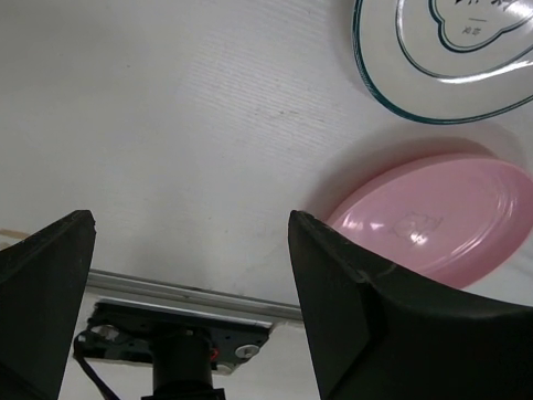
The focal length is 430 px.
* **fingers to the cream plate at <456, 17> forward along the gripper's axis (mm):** 159
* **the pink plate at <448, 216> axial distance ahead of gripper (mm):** 135
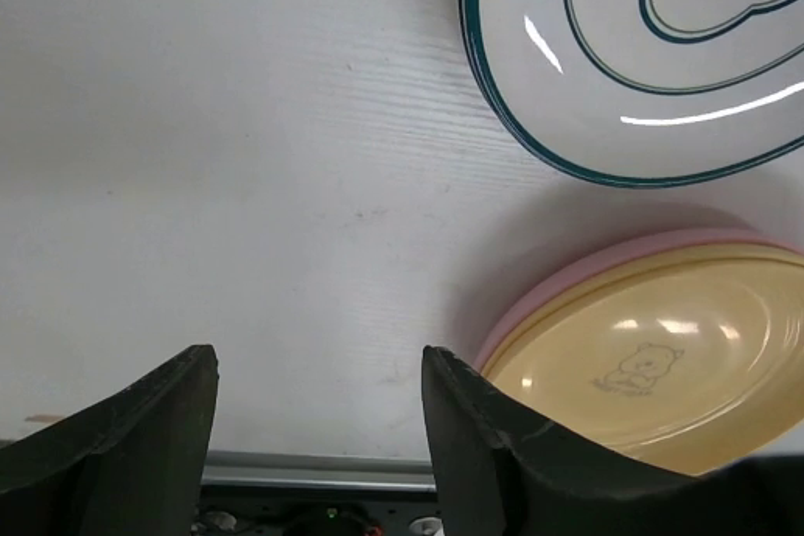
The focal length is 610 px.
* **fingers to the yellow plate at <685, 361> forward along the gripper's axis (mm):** 109
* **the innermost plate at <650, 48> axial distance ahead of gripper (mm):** 127
